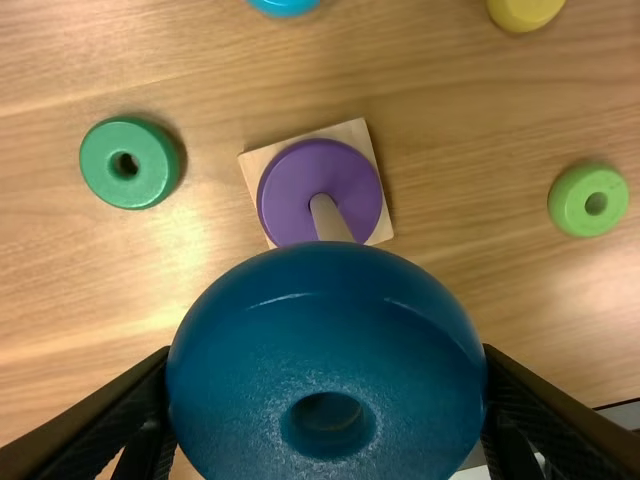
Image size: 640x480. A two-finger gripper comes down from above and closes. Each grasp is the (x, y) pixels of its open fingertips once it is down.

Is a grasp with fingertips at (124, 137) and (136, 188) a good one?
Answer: No

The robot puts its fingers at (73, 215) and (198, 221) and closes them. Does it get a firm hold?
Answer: No

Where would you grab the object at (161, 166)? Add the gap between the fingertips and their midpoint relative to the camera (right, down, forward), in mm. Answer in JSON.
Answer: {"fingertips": [[107, 100], [160, 219]], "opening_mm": 80, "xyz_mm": [-122, -49, 252]}

